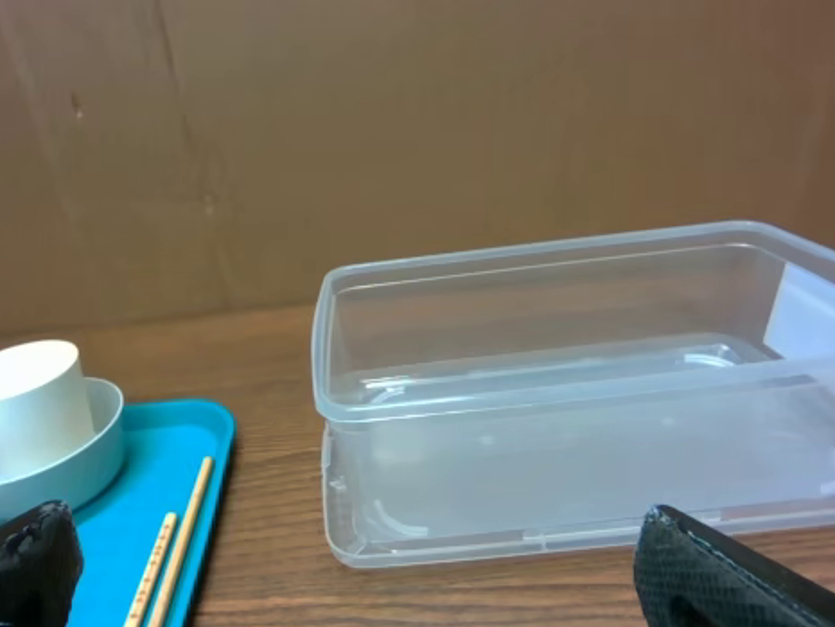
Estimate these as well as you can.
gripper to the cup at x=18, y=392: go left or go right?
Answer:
left
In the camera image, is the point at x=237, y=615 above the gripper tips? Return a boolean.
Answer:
false
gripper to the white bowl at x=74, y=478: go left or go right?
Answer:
left
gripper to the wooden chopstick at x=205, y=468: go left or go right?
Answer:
left
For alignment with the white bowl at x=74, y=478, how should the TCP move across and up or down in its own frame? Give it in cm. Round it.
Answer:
left by 17 centimeters and down by 17 centimeters
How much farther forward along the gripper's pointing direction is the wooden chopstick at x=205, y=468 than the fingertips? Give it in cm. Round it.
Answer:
~24 centimeters
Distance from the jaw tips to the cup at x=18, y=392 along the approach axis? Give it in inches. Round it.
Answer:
~9 inches
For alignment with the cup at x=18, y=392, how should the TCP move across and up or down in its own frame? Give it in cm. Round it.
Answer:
left by 20 centimeters and down by 11 centimeters
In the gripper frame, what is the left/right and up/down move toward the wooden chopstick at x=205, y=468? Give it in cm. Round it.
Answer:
left by 10 centimeters and down by 18 centimeters
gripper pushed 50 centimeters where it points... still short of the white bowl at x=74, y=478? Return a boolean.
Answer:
false
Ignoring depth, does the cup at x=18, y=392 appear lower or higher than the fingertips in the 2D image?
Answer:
higher
